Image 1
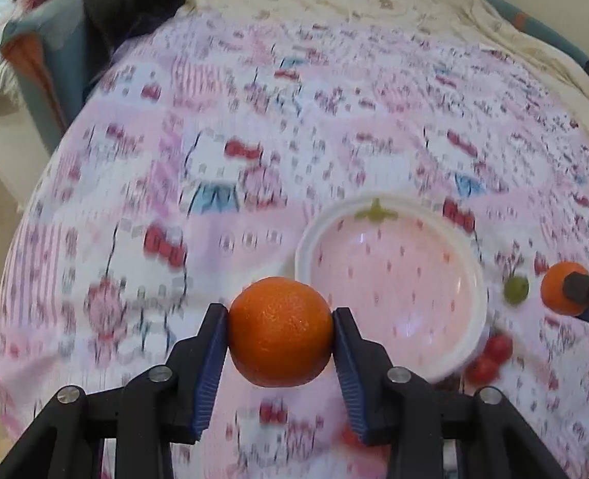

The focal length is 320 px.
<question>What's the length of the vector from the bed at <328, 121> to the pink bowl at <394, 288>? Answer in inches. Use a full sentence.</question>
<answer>Going straight from the bed at <328, 121> to the pink bowl at <394, 288> covers 9.9 inches.</answer>
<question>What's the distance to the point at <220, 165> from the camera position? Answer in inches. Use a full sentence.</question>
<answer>The range from the camera to the point at <220, 165> is 13.4 inches.</answer>
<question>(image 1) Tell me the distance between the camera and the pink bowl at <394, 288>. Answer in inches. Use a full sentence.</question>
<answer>The range from the camera to the pink bowl at <394, 288> is 11.9 inches.</answer>
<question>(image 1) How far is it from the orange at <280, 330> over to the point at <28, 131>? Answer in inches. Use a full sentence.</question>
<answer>The segment joining the orange at <280, 330> and the point at <28, 131> has a length of 30.4 inches.</answer>
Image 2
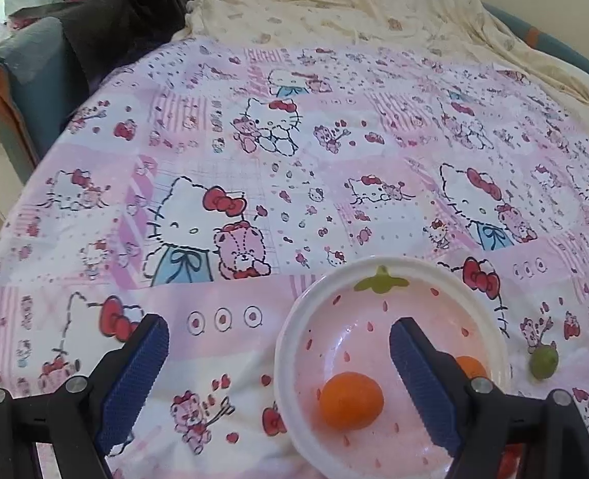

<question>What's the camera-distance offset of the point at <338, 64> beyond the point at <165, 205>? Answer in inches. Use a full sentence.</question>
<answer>In this image, the point at <338, 64> is behind the point at <165, 205> by roughly 11.0 inches.</answer>
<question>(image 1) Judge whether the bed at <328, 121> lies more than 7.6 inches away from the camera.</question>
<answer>Yep</answer>
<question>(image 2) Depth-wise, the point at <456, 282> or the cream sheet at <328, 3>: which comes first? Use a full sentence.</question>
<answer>Of the point at <456, 282> and the cream sheet at <328, 3>, nearest the camera position is the point at <456, 282>.</answer>
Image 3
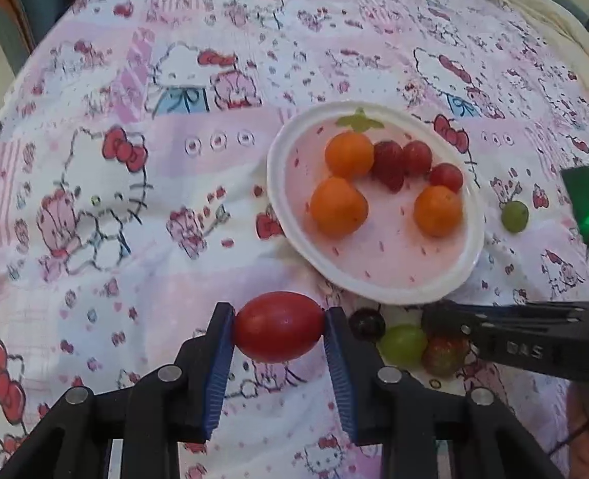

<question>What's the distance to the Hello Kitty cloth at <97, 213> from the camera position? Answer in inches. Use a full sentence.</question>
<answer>Measured from the camera, the Hello Kitty cloth at <97, 213> is 8.1 inches away.</answer>
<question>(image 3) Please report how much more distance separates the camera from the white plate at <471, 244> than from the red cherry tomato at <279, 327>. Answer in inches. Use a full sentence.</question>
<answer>The white plate at <471, 244> is more remote from the camera than the red cherry tomato at <279, 327> by 5.4 inches.</answer>
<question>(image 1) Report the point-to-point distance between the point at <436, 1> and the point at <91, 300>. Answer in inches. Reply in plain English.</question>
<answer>Straight-line distance, the point at <436, 1> to the point at <91, 300>: 58.4 inches.</answer>
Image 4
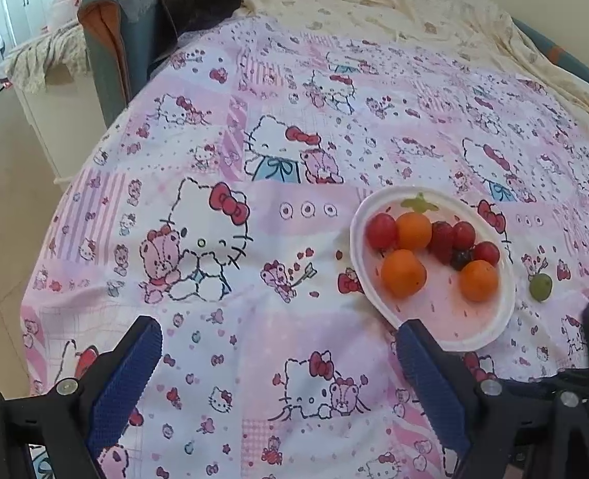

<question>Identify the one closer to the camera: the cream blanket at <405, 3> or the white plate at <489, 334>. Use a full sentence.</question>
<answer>For the cream blanket at <405, 3> versus the white plate at <489, 334>, closer to the camera is the white plate.</answer>
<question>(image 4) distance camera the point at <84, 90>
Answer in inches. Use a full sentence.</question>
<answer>From the look of it, the point at <84, 90> is 21.5 inches from the camera.</answer>
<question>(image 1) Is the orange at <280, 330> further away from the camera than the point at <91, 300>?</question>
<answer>Nope</answer>
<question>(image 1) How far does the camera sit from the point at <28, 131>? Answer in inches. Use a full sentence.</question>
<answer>The point at <28, 131> lies at roughly 19.7 inches from the camera.</answer>
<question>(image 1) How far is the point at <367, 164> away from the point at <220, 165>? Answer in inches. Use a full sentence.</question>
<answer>Measured in 3D, the distance from the point at <367, 164> to the point at <220, 165> is 6.9 inches.</answer>
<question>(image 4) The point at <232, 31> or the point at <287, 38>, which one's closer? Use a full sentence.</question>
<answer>Between the point at <287, 38> and the point at <232, 31>, the lens is nearest to the point at <232, 31>.</answer>
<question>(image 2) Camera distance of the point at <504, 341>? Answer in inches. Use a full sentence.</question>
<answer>From where the picture was taken, the point at <504, 341> is about 9.4 inches away.</answer>
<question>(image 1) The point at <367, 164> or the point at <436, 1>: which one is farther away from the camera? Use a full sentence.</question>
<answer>From the camera's viewpoint, the farther of the point at <367, 164> and the point at <436, 1> is the point at <436, 1>.</answer>
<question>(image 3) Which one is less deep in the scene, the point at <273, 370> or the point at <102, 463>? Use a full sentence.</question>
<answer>Of the point at <102, 463> and the point at <273, 370>, the one nearer the lens is the point at <102, 463>.</answer>
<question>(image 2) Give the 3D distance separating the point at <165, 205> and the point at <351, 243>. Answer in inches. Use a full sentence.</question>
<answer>The 3D distance between the point at <165, 205> and the point at <351, 243> comes to 7.2 inches.</answer>
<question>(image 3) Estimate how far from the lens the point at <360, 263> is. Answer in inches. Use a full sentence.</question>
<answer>The distance from the camera to the point at <360, 263> is 9.4 inches.</answer>
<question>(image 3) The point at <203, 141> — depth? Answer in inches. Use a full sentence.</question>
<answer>The z-distance from the camera to the point at <203, 141> is 9.8 inches.</answer>
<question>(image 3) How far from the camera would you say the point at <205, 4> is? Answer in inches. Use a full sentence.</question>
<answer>From the look of it, the point at <205, 4> is 13.4 inches from the camera.</answer>
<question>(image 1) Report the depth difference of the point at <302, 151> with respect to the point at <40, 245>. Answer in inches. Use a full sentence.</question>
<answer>From the camera, the point at <302, 151> is more distant than the point at <40, 245> by 5.5 inches.</answer>
